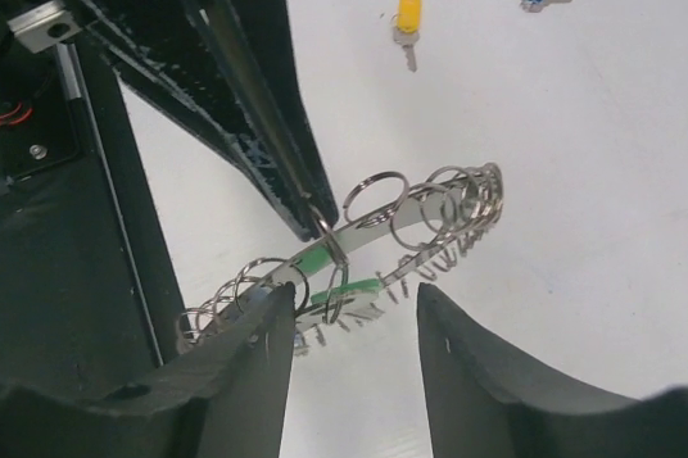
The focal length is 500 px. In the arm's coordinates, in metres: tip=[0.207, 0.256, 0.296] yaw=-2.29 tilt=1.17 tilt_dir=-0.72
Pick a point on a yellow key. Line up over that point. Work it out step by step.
Yellow key: pixel (407, 16)
Going straight down, the gripper lands at: (358, 353)
Gap right in the picture ≈ 0.048 m
Gap up in the picture ≈ 0.326 m
Picture right, in the arm's axes = (cos(yaw), sin(yaw)) = (cos(-2.29), sin(-2.29)) = (-0.659, -0.752)
Picture up, in the arm's axes = (-sin(yaw), cos(yaw)) = (0.752, -0.659)
Move = gap right × picture right + gap up × picture up = 0.048 × (-0.659, -0.752) + 0.326 × (0.752, -0.659) = (0.214, -0.251) m
Goal = tip + move = (0.207, 0.256) + (0.214, -0.251) = (0.421, 0.005) m
Length of the move = √(0.214² + (-0.251)²) = 0.330 m
Lined up before moving (within 0.02 m)? 0.330 ≥ 0.02, so no
